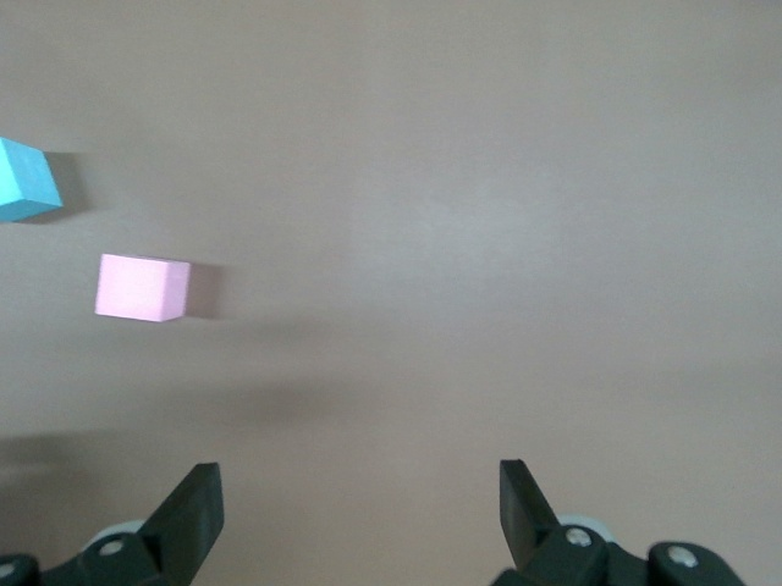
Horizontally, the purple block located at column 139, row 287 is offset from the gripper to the left.
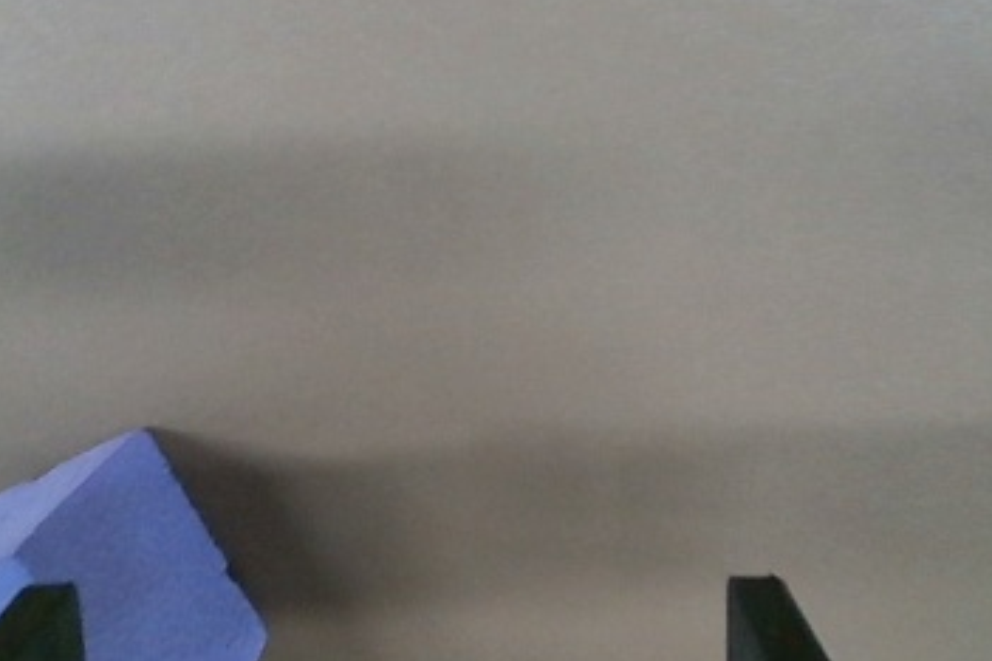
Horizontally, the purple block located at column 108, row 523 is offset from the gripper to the left.
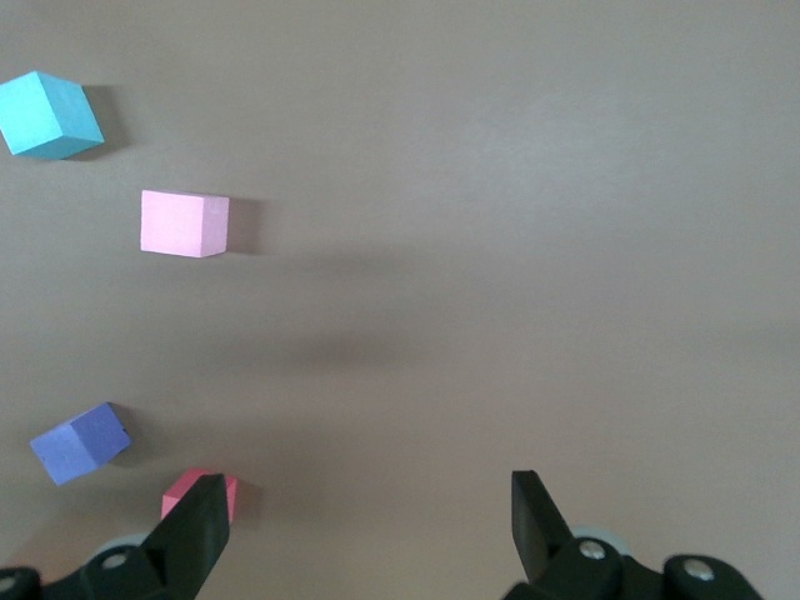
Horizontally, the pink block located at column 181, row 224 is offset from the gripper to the left.
